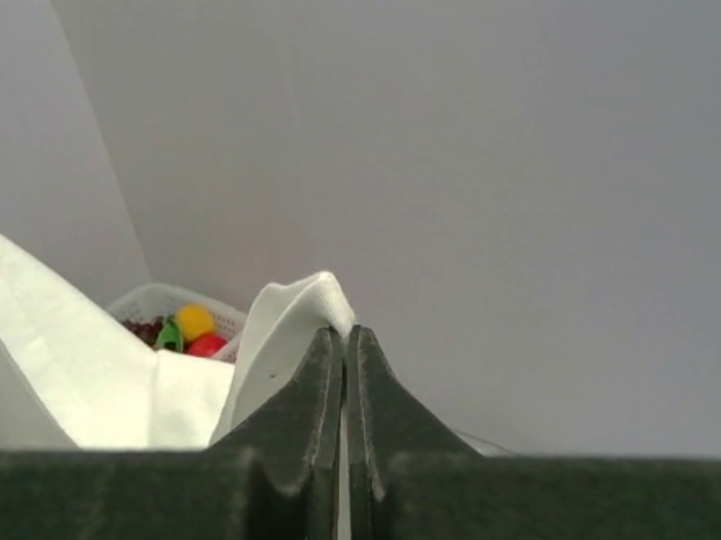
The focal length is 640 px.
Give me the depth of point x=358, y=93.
Around 0.696 meters.
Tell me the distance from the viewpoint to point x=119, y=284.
Around 1.080 meters.
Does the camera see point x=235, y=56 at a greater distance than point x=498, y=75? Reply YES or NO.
YES.
